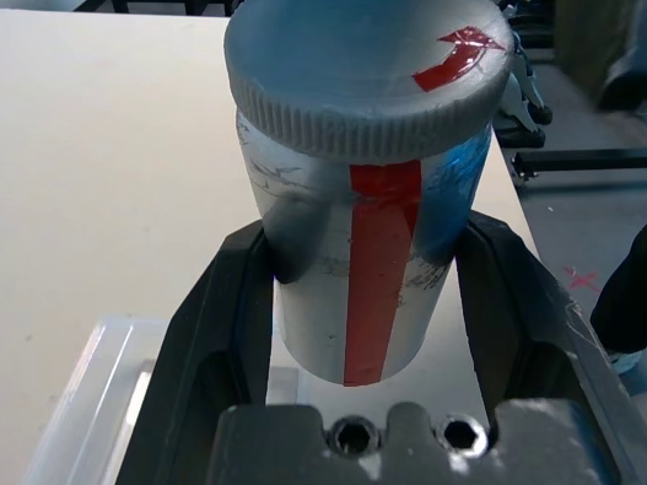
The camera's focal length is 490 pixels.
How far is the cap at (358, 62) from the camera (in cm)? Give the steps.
Physical size ≈ 4.6 cm
Opposite edges: (226, 62), (511, 62)
Size in the image = 511 − 226 = 285 px
Depth = focal length × physical size / size in the image = 490 × 4.6 / 285 = 7.9 cm
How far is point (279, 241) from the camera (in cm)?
10.3
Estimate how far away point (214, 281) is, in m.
0.095
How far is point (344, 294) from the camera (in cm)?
10.5
